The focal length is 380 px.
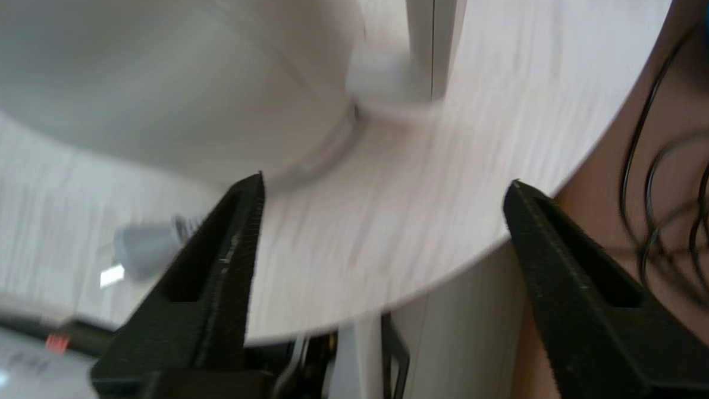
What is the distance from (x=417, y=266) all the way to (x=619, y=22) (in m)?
0.179

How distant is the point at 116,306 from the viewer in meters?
0.256

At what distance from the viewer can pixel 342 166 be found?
0.237 metres

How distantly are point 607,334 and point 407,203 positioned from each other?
16.1 cm

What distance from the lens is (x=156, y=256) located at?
23.1 cm

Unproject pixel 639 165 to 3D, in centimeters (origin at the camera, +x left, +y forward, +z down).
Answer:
(-35.7, 47.2, -4.2)

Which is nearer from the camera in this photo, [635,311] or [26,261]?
[635,311]

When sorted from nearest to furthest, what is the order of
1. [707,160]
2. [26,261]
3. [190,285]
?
[190,285] < [26,261] < [707,160]

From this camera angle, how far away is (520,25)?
22.3 centimetres

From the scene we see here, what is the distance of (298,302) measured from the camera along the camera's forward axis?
0.234 m

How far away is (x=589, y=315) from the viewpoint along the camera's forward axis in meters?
0.074

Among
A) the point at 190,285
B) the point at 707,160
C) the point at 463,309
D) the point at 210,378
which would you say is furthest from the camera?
the point at 463,309

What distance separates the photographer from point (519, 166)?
216mm

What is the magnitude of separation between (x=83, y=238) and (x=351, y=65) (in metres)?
0.230

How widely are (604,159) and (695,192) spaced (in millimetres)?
111

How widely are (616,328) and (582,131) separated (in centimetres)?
17.5

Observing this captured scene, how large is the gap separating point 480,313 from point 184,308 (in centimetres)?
81.2

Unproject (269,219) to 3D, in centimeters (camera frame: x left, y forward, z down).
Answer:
(5.4, 24.3, 1.3)

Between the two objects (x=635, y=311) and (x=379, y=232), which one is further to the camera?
(x=379, y=232)

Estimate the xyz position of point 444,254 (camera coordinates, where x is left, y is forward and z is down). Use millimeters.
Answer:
(-52, 221, 32)

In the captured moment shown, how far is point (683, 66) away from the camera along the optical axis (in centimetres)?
46.7

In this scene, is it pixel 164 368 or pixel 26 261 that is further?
pixel 26 261

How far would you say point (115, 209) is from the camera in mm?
265
